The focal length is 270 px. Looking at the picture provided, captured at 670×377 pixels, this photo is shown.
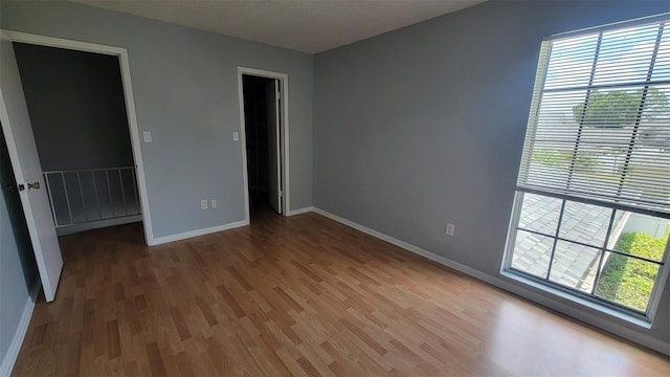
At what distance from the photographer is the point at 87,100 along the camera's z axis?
3529mm

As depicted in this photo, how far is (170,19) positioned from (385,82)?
2.40m

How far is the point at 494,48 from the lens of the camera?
227 cm

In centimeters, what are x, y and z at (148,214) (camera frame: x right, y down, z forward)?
(-215, 30, 308)

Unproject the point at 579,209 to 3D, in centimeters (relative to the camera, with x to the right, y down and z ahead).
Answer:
(188, 17, 205)

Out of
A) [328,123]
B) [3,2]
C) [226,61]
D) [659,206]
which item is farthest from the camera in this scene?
[328,123]

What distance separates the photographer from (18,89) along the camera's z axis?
2.19 metres

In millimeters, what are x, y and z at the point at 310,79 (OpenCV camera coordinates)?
(-382, -1699, 4148)

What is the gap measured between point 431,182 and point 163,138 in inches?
120

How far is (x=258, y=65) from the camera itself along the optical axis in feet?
11.7

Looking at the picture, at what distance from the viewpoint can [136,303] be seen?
215cm

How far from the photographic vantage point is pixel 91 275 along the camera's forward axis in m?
2.53

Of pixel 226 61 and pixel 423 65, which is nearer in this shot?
pixel 423 65

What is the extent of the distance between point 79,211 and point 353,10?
4.35m

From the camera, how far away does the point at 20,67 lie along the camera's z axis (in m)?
3.11

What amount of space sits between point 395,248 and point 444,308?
1.09 meters

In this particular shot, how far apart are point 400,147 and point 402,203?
2.20ft

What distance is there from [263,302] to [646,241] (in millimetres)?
2796

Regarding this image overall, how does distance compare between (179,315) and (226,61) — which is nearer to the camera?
(179,315)

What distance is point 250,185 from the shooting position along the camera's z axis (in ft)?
18.7

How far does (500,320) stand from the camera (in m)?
2.05

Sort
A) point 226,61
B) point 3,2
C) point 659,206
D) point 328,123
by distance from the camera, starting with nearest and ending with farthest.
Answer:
point 659,206
point 3,2
point 226,61
point 328,123

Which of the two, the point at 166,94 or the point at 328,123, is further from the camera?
the point at 328,123
